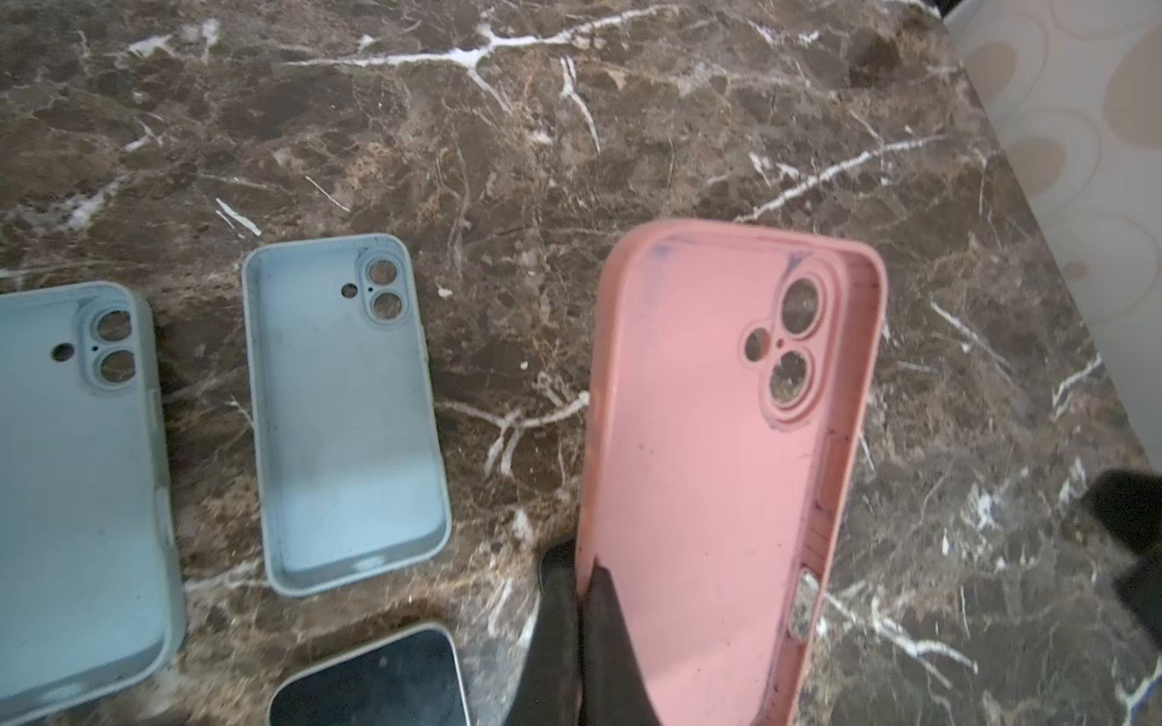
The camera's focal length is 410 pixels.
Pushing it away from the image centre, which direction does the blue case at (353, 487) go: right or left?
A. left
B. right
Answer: A
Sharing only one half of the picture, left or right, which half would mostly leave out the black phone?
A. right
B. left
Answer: A
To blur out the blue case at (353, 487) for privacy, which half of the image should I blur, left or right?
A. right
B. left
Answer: B
